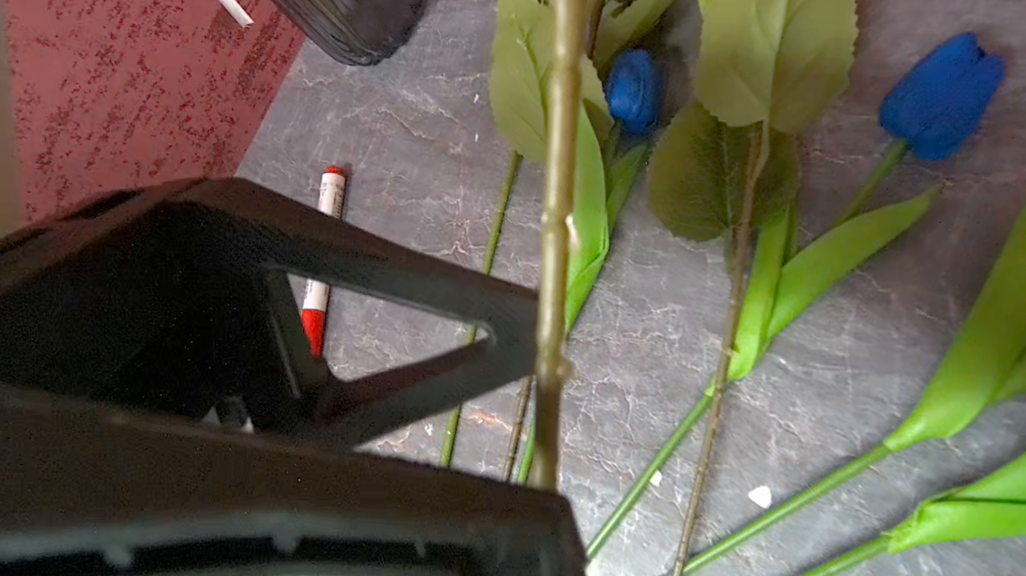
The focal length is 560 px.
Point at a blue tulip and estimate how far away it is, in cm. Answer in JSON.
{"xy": [638, 76], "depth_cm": 29.8}
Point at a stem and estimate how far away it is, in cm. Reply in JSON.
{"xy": [866, 549], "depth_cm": 21.7}
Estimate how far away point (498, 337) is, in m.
0.118
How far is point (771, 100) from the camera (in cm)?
25.0
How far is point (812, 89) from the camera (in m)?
0.253
